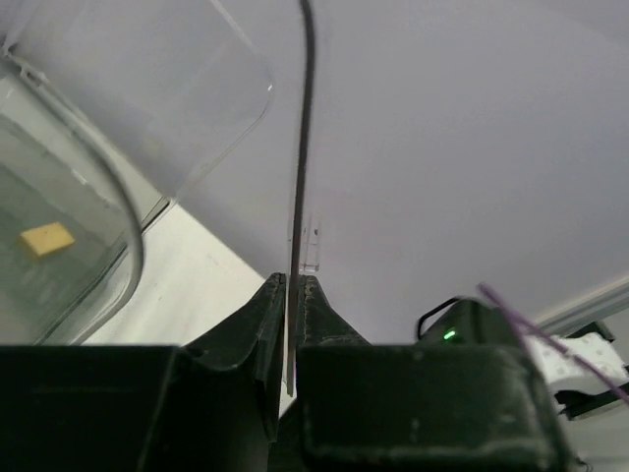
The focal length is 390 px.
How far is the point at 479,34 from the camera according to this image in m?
0.526

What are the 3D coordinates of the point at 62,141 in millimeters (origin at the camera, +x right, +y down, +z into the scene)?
(-349, -141, 544)

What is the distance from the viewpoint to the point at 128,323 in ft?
1.493

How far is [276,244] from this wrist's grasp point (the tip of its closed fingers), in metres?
0.600

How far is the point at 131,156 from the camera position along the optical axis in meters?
0.658

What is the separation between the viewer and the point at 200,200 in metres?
0.706

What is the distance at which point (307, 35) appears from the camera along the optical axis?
0.556 metres

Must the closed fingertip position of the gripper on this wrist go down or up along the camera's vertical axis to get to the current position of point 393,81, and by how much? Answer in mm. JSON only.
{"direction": "up", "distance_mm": 254}

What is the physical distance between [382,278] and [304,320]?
0.696m

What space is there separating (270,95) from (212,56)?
10.3 centimetres

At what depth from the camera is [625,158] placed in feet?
1.941

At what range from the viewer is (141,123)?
641 mm

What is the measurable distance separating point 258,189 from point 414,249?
0.310m

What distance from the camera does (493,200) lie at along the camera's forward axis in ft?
2.146

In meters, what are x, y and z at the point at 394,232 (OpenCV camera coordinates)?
(0.161, -0.013, 0.712)

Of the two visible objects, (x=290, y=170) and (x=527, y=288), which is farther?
(x=527, y=288)

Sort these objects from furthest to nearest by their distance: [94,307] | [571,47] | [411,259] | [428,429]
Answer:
[411,259], [571,47], [94,307], [428,429]

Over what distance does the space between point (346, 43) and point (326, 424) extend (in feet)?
1.989

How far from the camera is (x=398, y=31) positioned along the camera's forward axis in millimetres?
538

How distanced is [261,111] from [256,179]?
11.8 centimetres

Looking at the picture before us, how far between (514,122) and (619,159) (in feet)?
0.595

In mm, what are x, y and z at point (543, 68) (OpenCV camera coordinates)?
(332, -241, 537)

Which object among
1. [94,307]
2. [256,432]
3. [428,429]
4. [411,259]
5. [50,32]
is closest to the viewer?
[428,429]

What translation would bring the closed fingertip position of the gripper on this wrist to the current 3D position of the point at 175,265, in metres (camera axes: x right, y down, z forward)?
(-0.189, 0.022, 0.419)

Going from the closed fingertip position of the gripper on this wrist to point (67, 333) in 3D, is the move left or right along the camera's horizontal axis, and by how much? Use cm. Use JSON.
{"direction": "left", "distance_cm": 24.0}

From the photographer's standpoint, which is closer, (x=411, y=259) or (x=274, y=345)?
(x=274, y=345)

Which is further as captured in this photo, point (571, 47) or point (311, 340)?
point (571, 47)
